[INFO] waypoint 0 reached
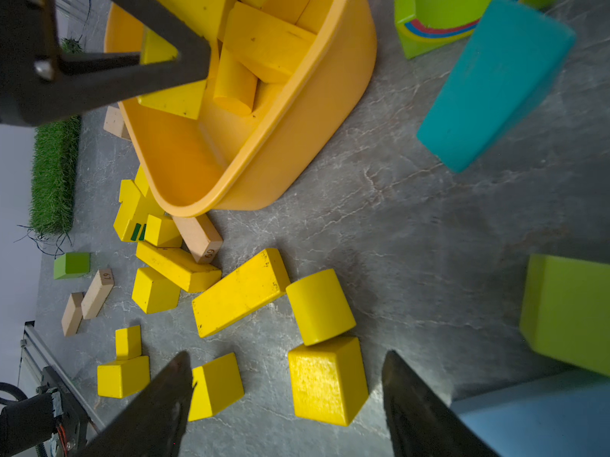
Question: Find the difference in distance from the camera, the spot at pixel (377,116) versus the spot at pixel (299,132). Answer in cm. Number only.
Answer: 2.2

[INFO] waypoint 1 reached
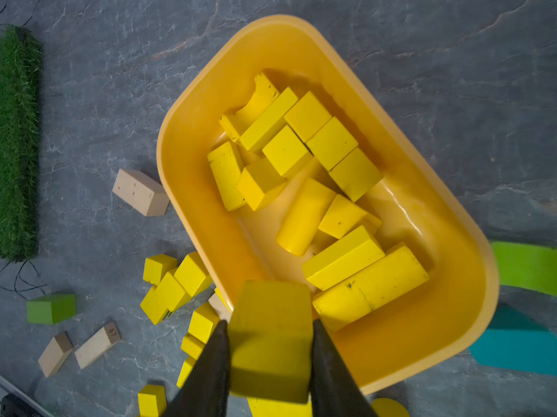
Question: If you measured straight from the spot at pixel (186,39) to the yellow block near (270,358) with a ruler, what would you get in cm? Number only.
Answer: 31.4

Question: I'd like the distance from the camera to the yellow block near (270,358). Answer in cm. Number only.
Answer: 8.0

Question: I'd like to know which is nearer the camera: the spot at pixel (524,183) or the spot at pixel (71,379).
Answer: spot at pixel (524,183)

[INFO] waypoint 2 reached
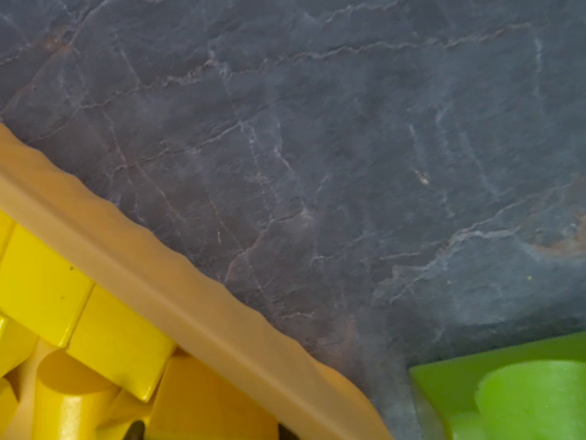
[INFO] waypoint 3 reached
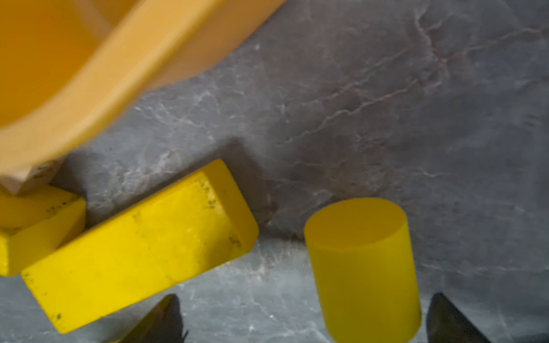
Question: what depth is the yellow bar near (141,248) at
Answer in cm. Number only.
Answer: 11.3

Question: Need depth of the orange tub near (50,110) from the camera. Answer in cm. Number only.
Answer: 4.1

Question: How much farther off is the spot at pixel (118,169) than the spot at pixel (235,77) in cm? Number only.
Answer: 2.2

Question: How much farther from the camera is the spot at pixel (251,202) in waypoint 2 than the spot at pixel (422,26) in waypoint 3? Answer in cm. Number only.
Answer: 4.6

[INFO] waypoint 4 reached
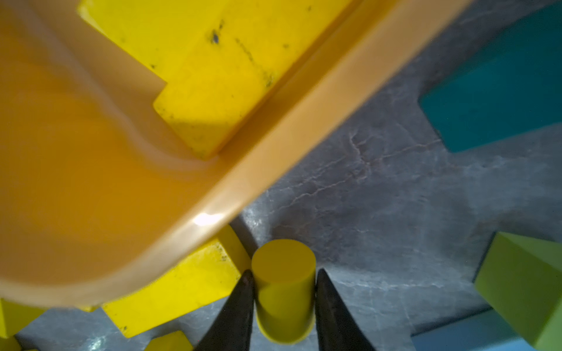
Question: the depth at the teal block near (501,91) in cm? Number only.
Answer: 6.8

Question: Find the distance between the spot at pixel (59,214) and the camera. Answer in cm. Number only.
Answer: 5.8

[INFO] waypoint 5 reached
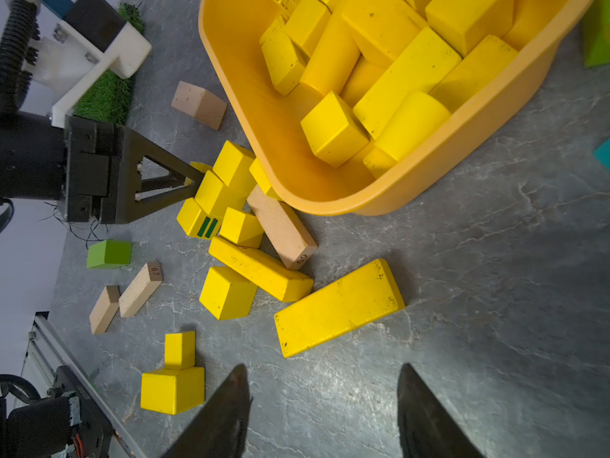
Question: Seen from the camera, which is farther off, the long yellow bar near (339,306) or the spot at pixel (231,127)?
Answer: spot at pixel (231,127)

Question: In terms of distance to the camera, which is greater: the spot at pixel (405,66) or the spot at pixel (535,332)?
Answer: spot at pixel (405,66)

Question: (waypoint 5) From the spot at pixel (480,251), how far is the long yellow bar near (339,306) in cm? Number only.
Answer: 8.5

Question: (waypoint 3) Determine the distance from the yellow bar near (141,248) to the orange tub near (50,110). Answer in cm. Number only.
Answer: 8.0

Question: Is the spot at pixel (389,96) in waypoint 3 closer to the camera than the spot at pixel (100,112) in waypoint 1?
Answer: Yes.

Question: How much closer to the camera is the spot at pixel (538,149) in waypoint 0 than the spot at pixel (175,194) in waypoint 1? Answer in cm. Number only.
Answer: 7.8

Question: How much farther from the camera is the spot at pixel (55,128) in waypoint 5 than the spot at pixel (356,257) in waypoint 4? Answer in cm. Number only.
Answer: 8.3

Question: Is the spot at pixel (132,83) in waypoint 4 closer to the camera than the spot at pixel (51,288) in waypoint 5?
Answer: Yes.

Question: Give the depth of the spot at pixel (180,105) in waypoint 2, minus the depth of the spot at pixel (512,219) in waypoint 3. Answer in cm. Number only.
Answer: 3.0

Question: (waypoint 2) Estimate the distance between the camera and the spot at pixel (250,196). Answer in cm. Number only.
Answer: 12.9

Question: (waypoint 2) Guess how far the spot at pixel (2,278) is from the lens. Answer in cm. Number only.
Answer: 9.2

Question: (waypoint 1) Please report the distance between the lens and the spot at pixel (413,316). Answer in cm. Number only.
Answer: 18.3

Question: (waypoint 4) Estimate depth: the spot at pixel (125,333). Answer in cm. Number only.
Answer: 11.8

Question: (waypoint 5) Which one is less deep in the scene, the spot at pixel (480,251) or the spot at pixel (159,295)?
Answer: spot at pixel (480,251)

